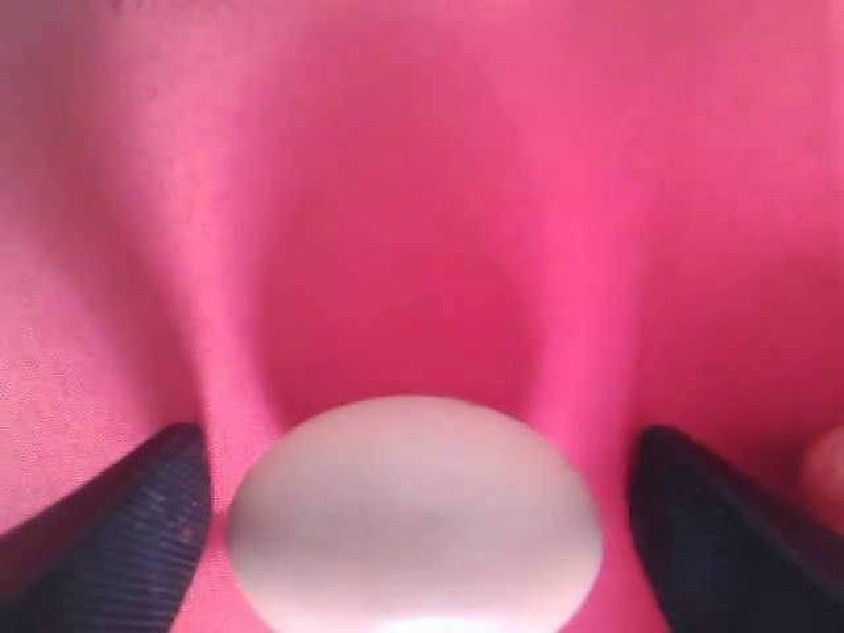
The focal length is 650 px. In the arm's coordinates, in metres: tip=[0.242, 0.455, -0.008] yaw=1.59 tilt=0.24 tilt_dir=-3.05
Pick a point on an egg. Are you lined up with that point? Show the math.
Egg: pixel (416, 516)
Going straight down, the gripper lands at: (427, 471)
Error right in the image ≈ -0.002 m
Error up in the image ≈ 0.006 m (measured parallel to the ground, though from here the point appears below the landing spot)
Image right, in the arm's axes = (cos(yaw), sin(yaw)) = (cos(1.59), sin(1.59)) = (-0.019, 1.000)
Image up, in the arm's axes = (-sin(yaw), cos(yaw)) = (-1.000, -0.019)
Move = error right × image right + error up × image up = -0.002 × (-0.019, 1.000) + 0.006 × (-1.000, -0.019) = (-0.006, -0.002) m
Goal = tip + move = (0.242, 0.455) + (-0.006, -0.002) = (0.236, 0.453) m
Length of the move = √((-0.006)² + (-0.002)²) = 0.006 m
Lined up (within 0.02 m)? 0.006 < 0.02, so yes
